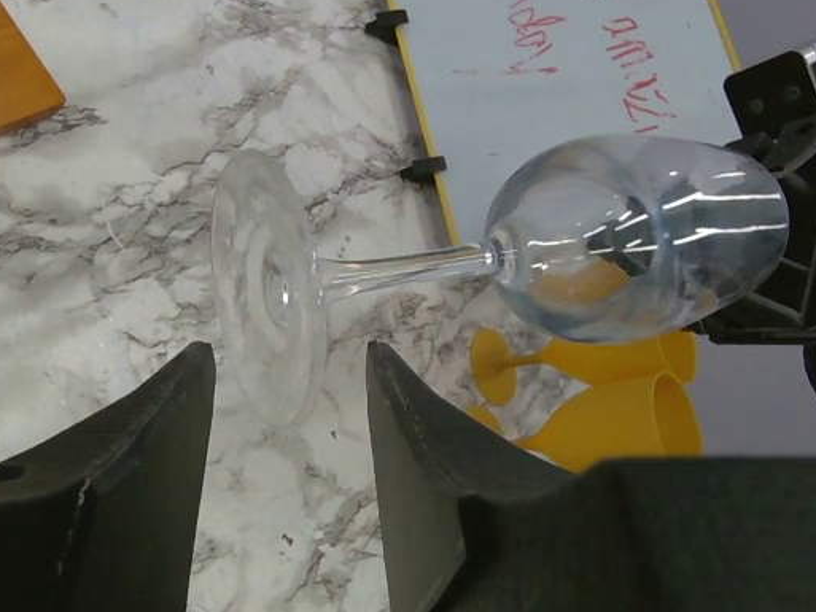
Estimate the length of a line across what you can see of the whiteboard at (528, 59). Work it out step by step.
Actual span ≈ 27.6 cm
Opposite edges: (414, 94), (712, 4)
Span in pixels = sqrt((712 - 414)^2 + (94 - 4)^2) = 311 px
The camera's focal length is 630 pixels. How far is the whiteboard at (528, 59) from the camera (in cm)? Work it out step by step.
Depth = focal length * actual span / span in pixels = 630 * 27.6 / 311 = 55.9 cm
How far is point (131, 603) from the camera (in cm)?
8.4
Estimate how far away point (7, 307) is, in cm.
31.7
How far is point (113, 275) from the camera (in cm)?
36.1
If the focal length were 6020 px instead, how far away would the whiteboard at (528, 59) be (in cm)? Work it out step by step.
Depth = focal length * actual span / span in pixels = 6020 * 27.6 / 311 = 534.3 cm
